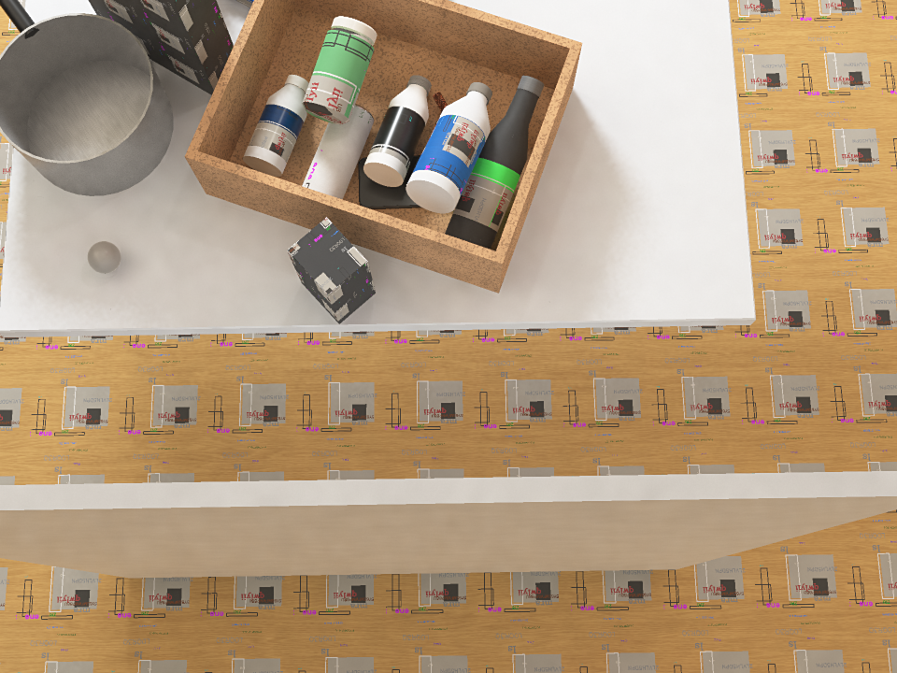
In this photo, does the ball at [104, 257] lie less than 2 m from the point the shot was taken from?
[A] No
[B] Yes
[B]
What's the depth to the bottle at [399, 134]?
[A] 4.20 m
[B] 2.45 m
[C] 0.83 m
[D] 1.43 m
[D]
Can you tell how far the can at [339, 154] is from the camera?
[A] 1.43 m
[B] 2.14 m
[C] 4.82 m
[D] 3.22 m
[A]
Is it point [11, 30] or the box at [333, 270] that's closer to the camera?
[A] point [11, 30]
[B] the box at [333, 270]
[B]
